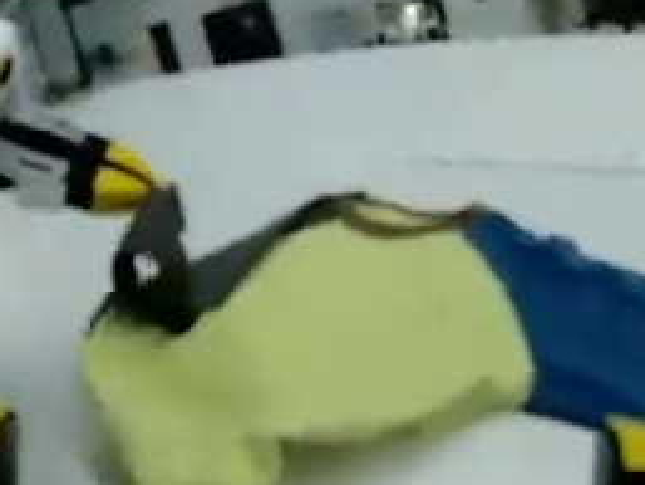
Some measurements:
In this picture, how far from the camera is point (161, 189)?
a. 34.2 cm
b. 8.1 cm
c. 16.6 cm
a
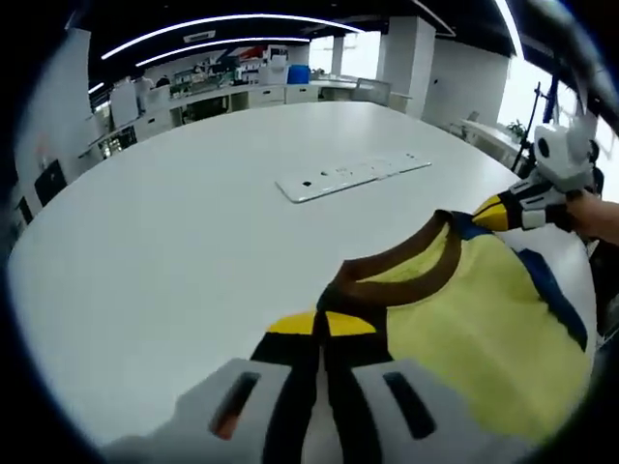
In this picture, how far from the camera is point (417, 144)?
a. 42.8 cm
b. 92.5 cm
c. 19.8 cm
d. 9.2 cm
a
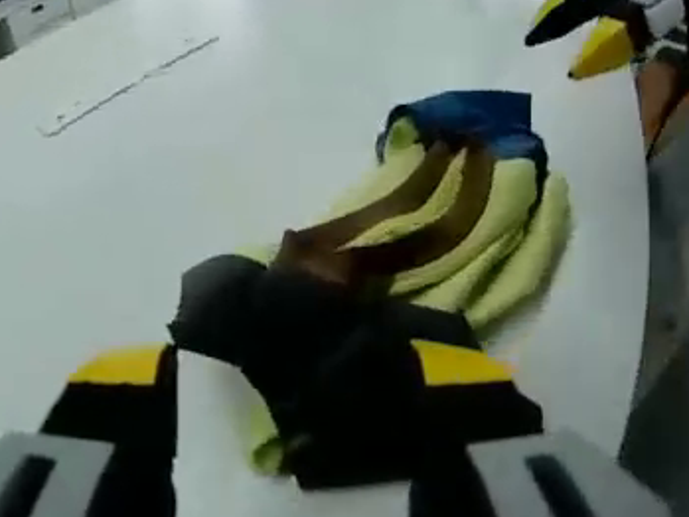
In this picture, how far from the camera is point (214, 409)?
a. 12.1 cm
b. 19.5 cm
b
